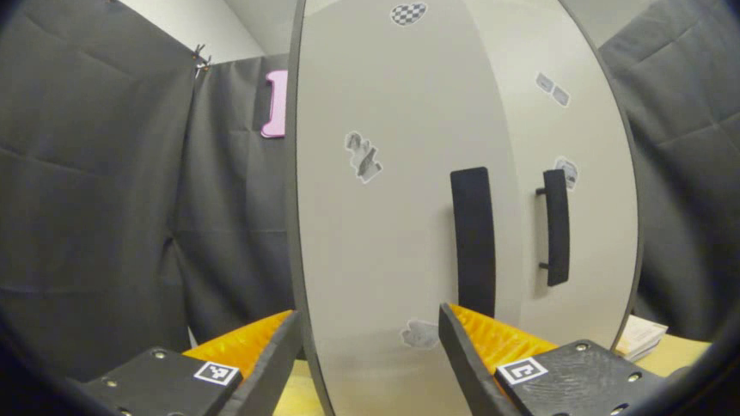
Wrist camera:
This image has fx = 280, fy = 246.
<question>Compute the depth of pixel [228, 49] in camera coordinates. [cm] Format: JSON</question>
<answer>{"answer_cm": 163.0}</answer>
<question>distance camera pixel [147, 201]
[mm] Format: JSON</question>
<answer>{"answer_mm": 683}</answer>
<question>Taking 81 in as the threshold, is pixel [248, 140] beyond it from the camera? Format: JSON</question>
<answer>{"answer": false}</answer>
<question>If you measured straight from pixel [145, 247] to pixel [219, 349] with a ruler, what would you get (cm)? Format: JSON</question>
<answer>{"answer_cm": 85.4}</answer>
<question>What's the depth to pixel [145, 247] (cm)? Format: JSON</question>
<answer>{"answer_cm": 65.2}</answer>
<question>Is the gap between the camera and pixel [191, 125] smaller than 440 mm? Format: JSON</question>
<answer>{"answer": false}</answer>
